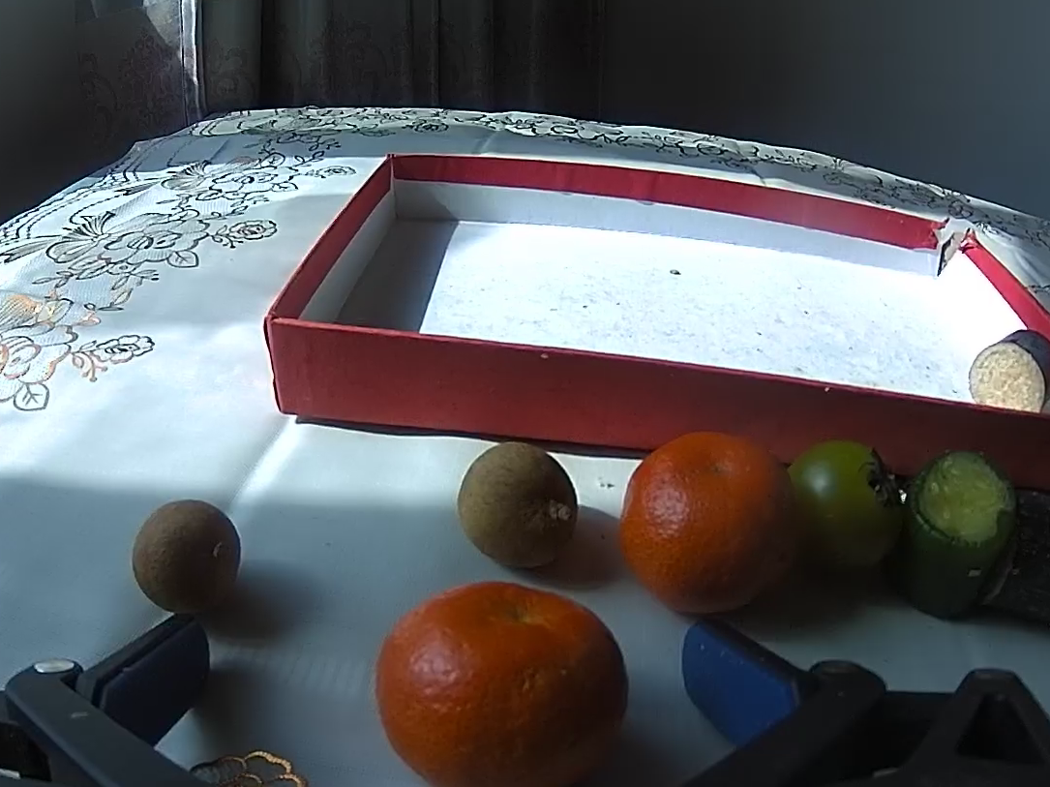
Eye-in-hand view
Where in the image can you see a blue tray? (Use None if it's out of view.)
None

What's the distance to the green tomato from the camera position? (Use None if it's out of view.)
About 15.6 cm

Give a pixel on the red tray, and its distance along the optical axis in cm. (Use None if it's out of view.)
x=660, y=399, 19.8 cm

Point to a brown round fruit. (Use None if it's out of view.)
x=517, y=502

